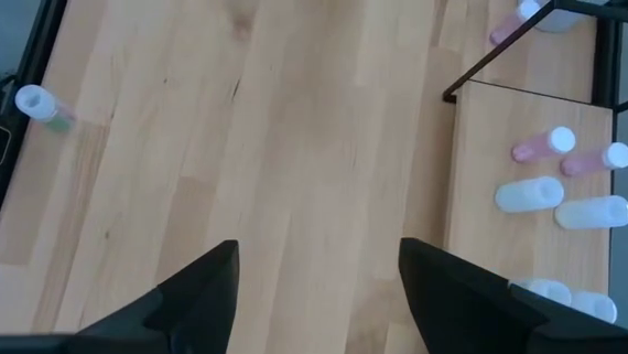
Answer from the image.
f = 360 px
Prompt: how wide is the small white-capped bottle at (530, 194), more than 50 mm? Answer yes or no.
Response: no

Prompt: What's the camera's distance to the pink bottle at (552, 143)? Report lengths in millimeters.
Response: 364 mm

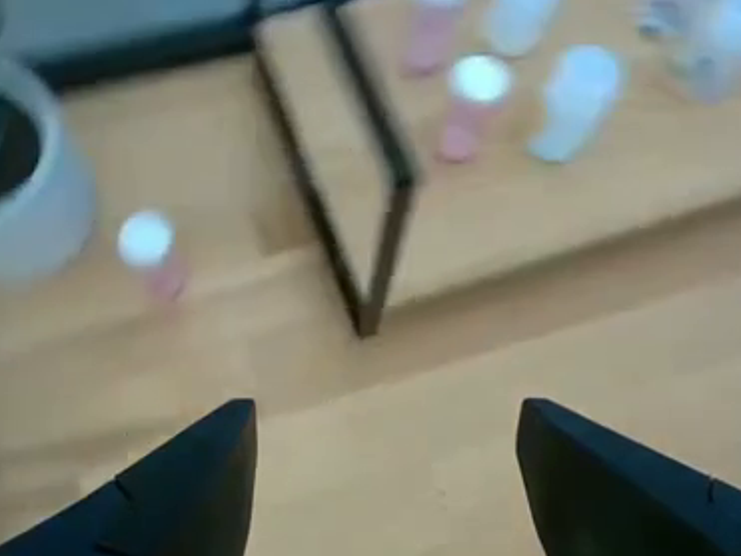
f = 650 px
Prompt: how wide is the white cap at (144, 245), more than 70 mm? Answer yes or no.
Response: no

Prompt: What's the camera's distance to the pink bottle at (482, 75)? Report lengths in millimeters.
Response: 317 mm

